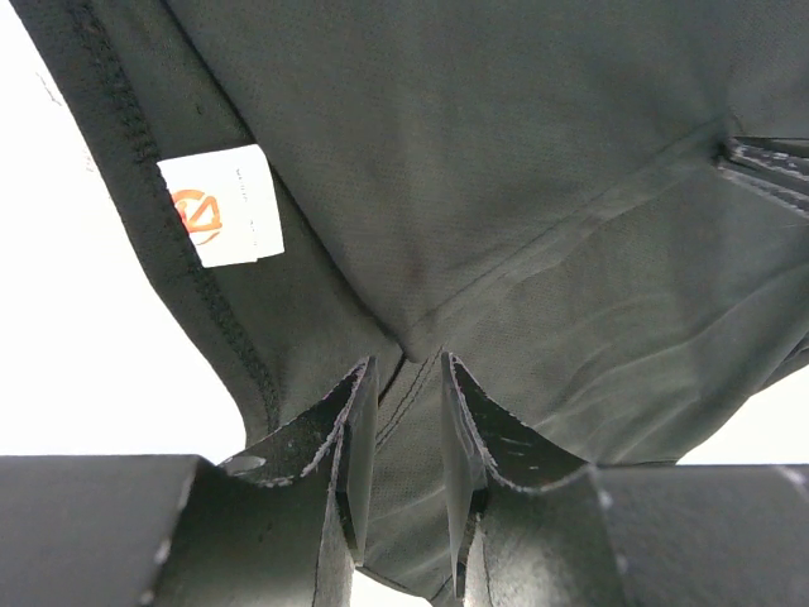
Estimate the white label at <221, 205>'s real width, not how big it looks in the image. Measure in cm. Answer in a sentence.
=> A grasp on the white label at <221, 205> requires a jaw opening of about 2.5 cm.
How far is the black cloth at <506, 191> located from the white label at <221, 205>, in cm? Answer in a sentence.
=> The actual distance between the black cloth at <506, 191> and the white label at <221, 205> is close to 9.2 cm.
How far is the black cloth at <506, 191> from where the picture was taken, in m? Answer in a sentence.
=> Measured from the camera, the black cloth at <506, 191> is 0.169 m away.
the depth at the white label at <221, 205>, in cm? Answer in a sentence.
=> Along the camera's viewing axis, the white label at <221, 205> is 13.0 cm out.
